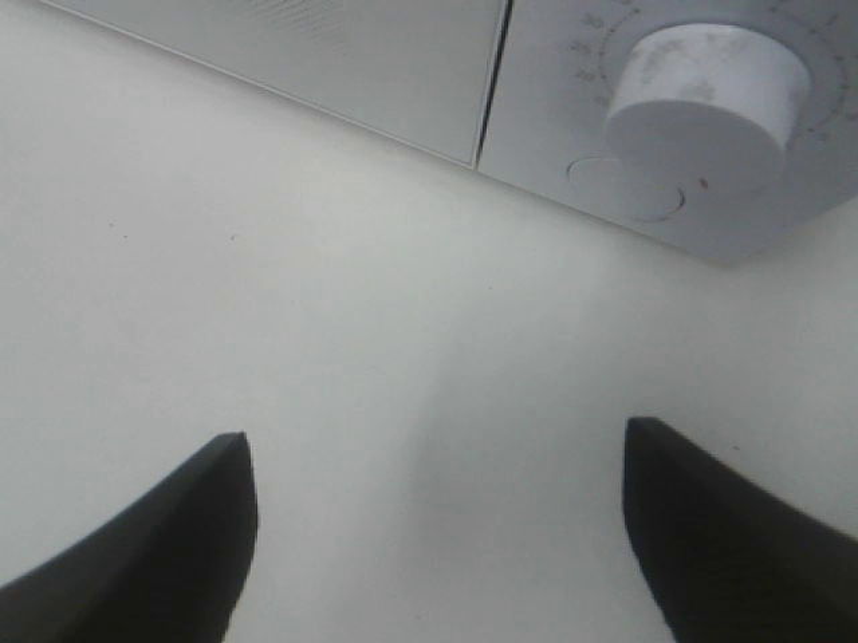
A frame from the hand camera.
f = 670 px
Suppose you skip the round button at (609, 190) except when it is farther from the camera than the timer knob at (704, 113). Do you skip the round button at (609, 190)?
no

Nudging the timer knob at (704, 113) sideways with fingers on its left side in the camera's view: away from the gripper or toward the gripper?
away from the gripper

